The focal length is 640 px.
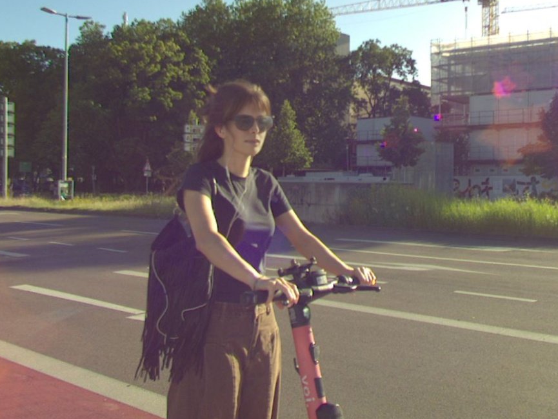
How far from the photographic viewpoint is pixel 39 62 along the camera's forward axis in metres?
77.3

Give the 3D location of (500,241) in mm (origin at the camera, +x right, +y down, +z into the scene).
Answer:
(4558, 621, 13036)

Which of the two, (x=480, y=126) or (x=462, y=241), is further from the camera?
(x=480, y=126)

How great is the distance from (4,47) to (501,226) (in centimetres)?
7426

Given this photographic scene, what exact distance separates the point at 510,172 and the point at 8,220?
3957 cm

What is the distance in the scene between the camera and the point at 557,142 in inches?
1130

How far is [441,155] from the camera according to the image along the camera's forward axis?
44719mm

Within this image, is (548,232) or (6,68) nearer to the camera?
(548,232)

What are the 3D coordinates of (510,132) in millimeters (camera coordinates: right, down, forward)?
(18773, -6051, 50710)

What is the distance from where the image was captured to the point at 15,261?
38.4 feet

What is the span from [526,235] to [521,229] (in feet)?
0.64

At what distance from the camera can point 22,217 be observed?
2436cm

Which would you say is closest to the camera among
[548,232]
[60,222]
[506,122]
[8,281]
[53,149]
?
[8,281]

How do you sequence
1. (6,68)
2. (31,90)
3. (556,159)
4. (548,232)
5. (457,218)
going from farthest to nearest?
1. (31,90)
2. (6,68)
3. (556,159)
4. (457,218)
5. (548,232)

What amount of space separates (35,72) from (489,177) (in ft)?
178

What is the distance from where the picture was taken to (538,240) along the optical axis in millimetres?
12598

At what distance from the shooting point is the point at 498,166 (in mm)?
51441

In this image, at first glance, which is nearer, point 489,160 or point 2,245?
point 2,245

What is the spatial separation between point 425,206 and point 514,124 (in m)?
38.2

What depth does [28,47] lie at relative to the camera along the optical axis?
77.9 metres

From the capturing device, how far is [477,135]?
173 feet

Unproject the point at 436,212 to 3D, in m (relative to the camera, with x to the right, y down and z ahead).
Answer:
(3.61, 0.05, 14.55)

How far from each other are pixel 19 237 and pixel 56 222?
17.6 feet
